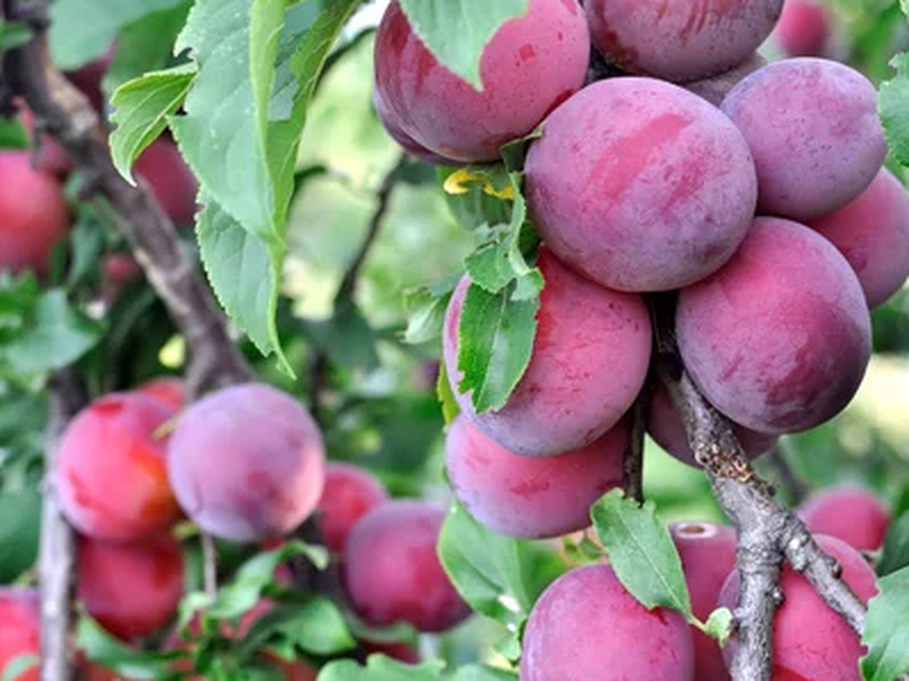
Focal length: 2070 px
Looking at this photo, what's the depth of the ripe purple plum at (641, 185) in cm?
40.4
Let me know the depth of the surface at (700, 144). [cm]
40.8
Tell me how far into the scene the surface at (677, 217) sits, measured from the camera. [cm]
40.5
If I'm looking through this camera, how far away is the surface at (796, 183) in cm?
43.3
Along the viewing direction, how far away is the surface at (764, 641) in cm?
42.4
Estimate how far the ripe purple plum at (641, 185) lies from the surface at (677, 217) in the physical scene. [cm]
0.9
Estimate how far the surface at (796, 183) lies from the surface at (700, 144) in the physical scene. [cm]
3.4
